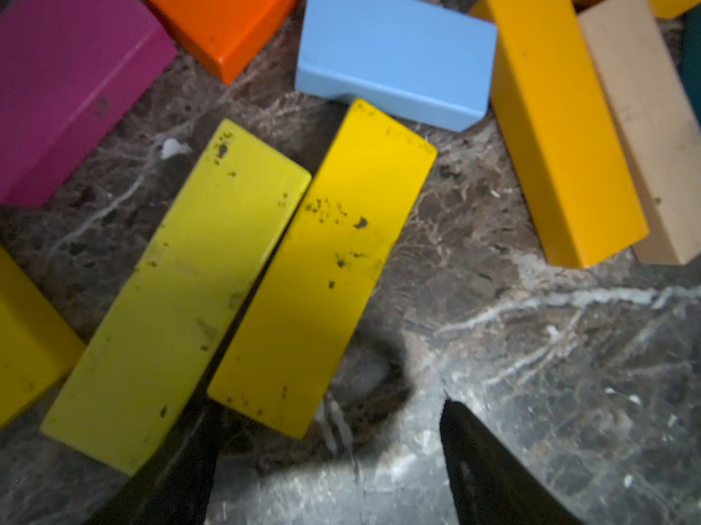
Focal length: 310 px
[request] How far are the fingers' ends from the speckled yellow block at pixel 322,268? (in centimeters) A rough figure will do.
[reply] 4
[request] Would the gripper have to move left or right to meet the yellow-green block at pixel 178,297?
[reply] left
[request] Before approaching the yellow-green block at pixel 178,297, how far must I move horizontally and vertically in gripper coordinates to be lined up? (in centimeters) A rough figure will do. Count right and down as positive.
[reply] (-4, -4)
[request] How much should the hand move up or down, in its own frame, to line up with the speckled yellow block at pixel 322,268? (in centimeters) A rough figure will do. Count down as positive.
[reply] -4
